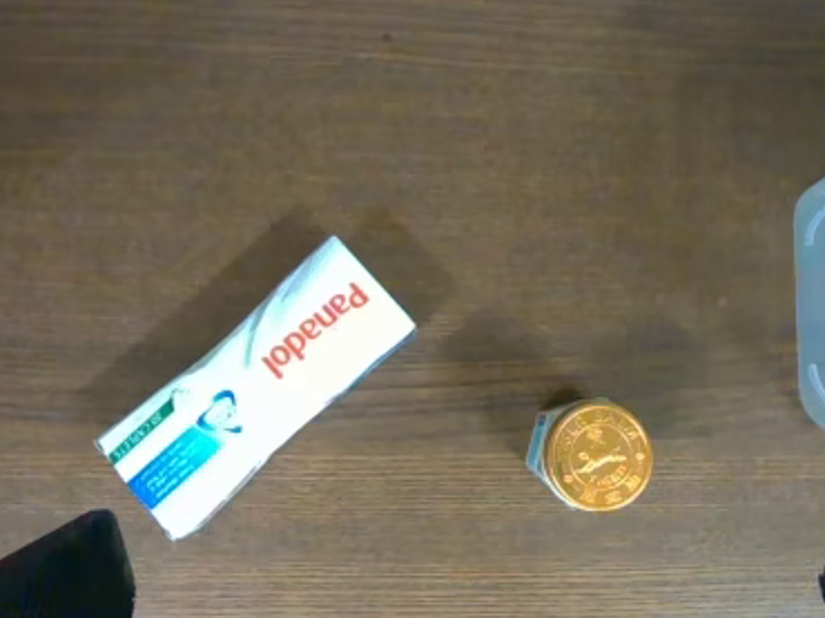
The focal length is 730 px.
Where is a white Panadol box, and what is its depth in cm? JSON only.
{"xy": [195, 442], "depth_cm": 27.1}
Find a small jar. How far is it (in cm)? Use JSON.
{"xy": [589, 449], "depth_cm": 26.2}
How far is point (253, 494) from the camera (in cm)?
30.1
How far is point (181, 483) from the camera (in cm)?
26.9
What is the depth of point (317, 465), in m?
0.305
